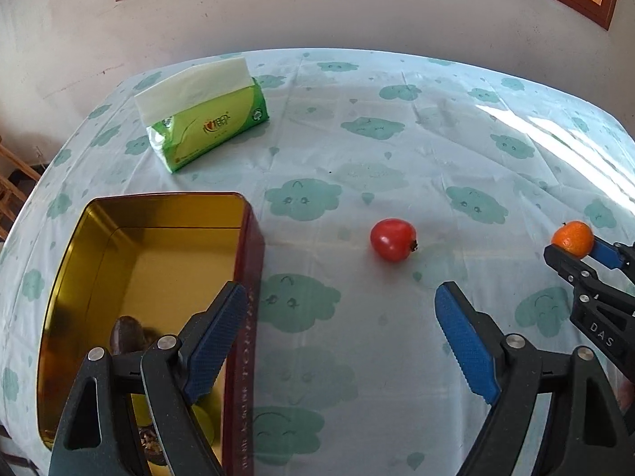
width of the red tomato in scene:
3.3 cm
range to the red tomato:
19.3 cm
